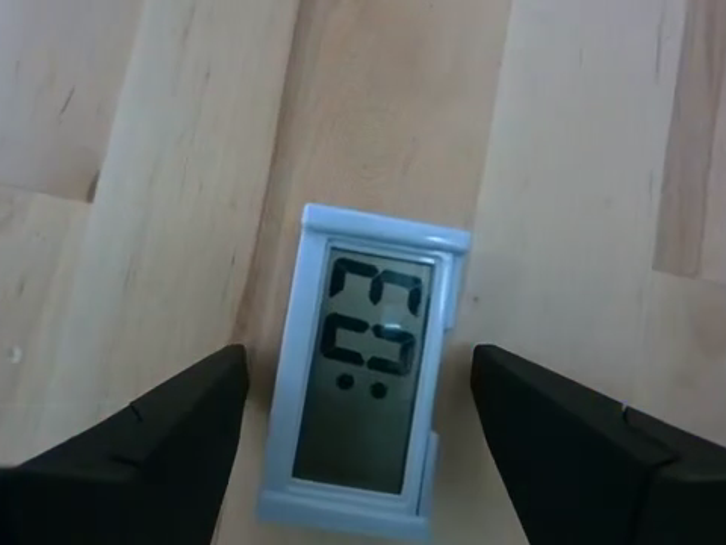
The small grey digital clock @ x=357, y=377, left or right of the fingertips, and how much in m? (Use "not visible" if it's out of view.)
Answer:
left 0.002 metres
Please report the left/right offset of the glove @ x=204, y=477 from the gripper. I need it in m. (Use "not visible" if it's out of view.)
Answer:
not visible
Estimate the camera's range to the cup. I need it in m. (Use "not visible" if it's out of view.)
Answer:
not visible
